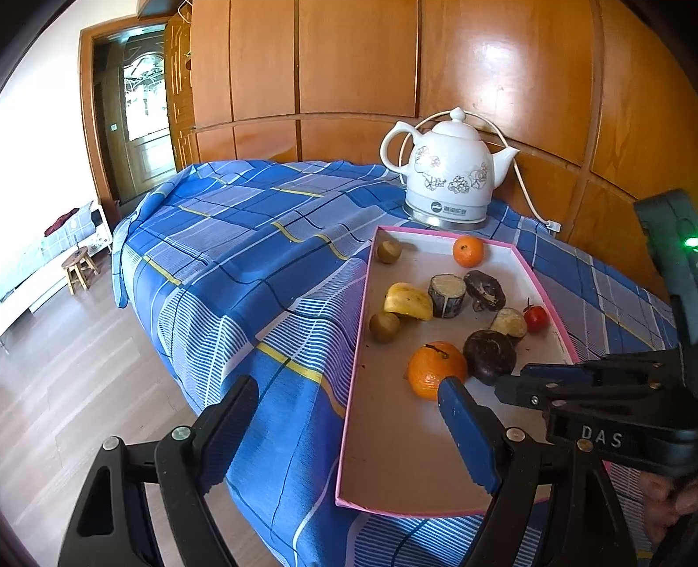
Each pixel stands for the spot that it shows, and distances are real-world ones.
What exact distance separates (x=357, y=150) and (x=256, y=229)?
40.9 centimetres

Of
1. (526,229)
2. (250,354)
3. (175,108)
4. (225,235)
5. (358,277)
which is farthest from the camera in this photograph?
(175,108)

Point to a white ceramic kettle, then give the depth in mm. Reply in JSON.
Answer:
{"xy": [445, 173], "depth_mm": 358}

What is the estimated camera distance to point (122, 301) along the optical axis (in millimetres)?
423

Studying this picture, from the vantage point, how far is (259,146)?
85.1cm

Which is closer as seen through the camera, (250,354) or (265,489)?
(265,489)

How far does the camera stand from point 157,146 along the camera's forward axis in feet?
9.47

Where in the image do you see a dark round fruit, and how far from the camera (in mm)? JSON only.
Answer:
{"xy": [488, 356], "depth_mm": 172}

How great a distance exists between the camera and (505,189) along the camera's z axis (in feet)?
1.58

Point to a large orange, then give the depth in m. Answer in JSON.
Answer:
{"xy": [438, 368], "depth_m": 0.156}

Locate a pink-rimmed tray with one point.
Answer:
[360,361]

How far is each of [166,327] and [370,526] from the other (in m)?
0.28

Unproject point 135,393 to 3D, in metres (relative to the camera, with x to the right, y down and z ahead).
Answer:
(-0.764, 0.373, 0.679)

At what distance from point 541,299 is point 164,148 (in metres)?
4.54

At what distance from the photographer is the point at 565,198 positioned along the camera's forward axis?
40.2cm

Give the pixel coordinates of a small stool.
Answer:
(79, 270)

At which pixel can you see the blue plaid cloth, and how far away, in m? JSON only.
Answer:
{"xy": [243, 261], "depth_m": 0.307}

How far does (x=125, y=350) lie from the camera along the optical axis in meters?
0.83

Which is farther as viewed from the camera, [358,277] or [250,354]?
[358,277]

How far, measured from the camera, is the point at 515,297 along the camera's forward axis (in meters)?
0.26

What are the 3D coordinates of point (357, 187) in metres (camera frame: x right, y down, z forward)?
(0.016, -0.181, 0.489)

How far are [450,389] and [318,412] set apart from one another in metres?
0.09

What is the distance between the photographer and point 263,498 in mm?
120
